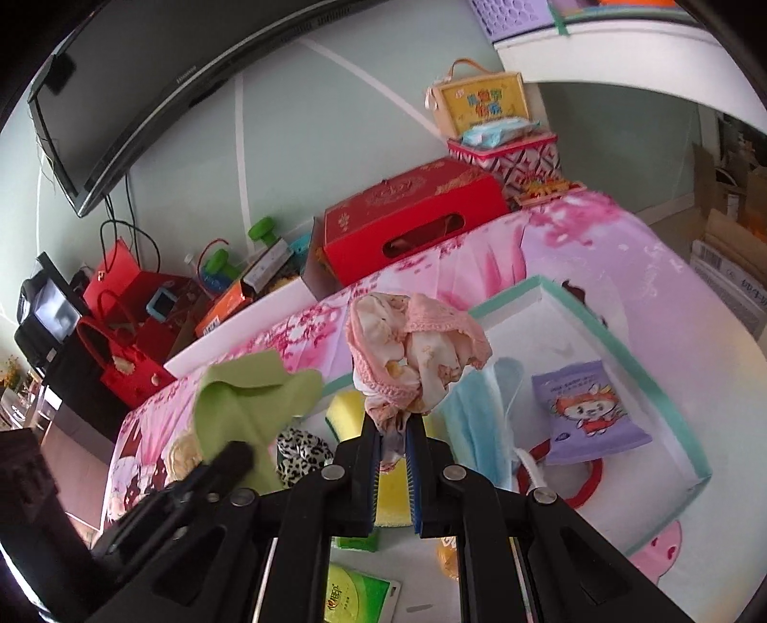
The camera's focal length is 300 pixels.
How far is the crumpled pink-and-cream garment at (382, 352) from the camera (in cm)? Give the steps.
Real span ≈ 4.9 cm
Edges: (347, 321), (439, 403)
Span in the image = √((439 − 347)² + (403 − 321)²) = 123 px
Depth = focal length × real span / span in the image = 300 × 4.9 / 123 = 12.0 cm
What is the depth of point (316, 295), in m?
0.49
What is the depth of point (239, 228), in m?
0.68
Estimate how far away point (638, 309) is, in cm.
20.2
